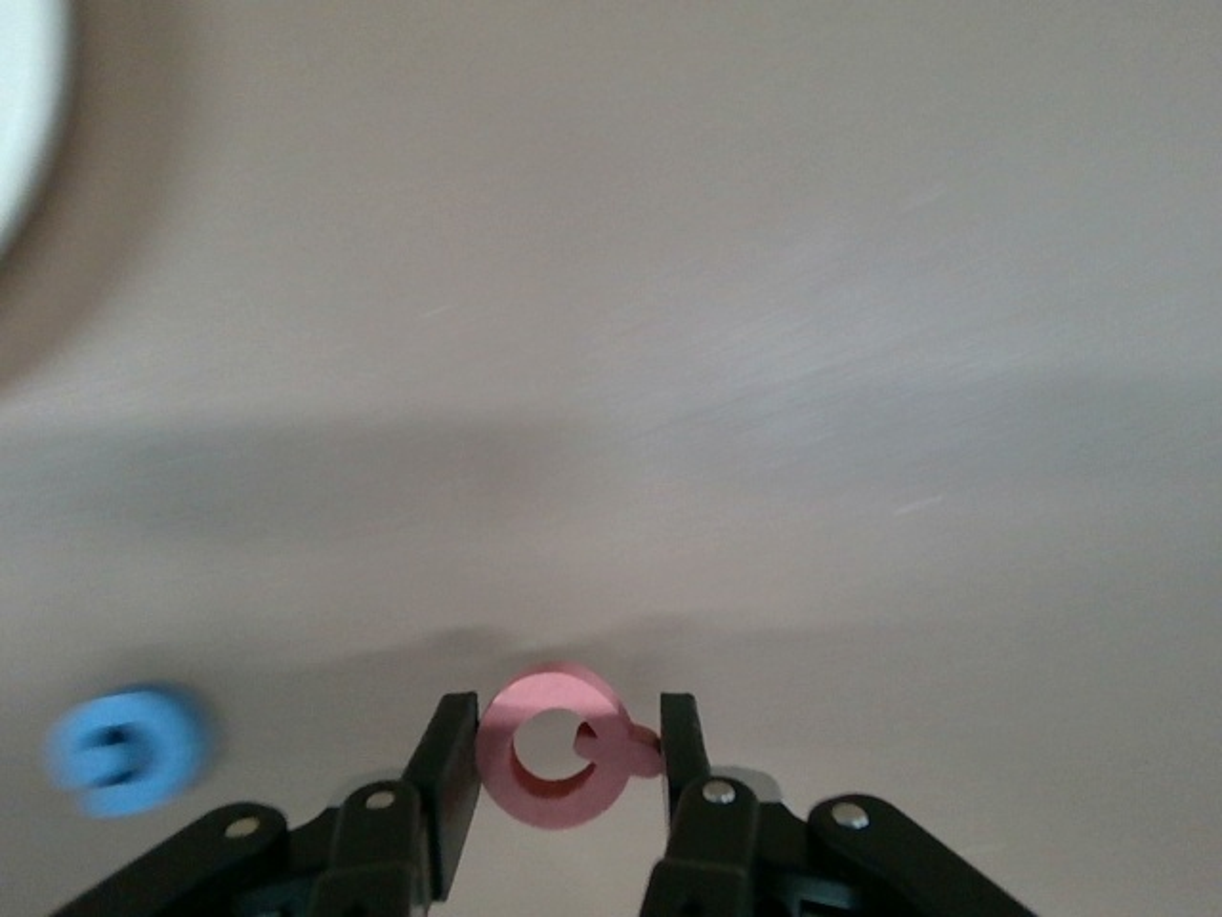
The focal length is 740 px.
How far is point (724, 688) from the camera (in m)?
0.21
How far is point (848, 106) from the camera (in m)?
0.20
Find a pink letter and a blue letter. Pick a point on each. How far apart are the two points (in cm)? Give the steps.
Pink letter: at (556, 746), depth ≈ 20.5 cm
Blue letter: at (126, 749), depth ≈ 19.1 cm
Offset across the image ≈ 11.2 cm
Depth offset = 20.5 - 19.1 = 1.4 cm
Distance = √(offset across the image² + depth offset²) = √(11.2² + 1.4²) = 11.3 cm
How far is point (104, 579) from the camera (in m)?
0.19
